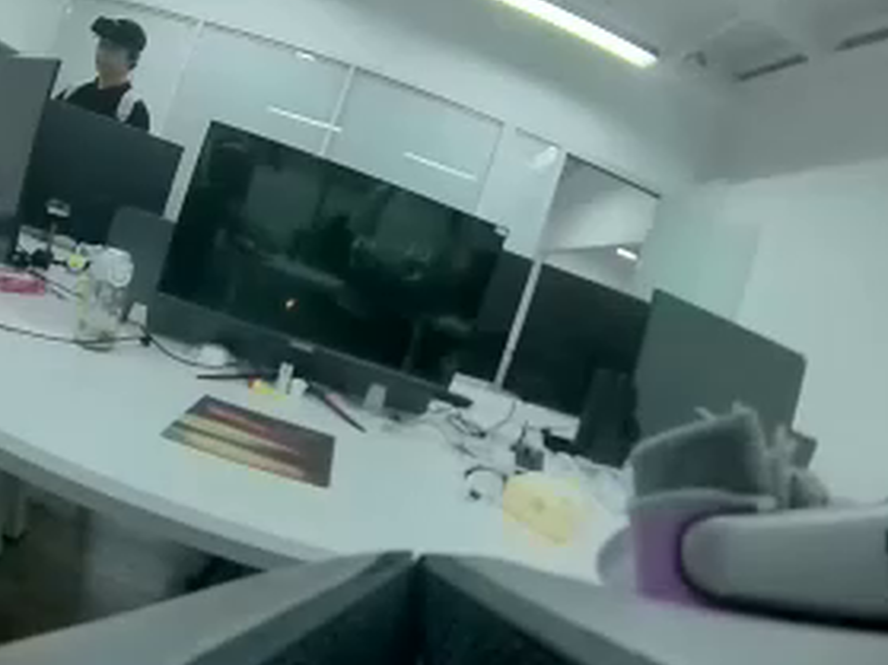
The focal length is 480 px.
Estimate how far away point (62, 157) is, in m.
1.182
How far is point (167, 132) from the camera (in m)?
3.268
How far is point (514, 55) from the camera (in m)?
3.443
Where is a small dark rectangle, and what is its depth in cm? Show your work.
Location: (253, 440)
Endpoints: (185, 416), (330, 464)
Size in pixels = sqrt((330 - 185)**2 + (464 - 416)**2) = 153 px
True size ~ 22.9 cm
Depth = focal length * true size / size in pixels = 480 * 22.9 / 153 = 71.8 cm
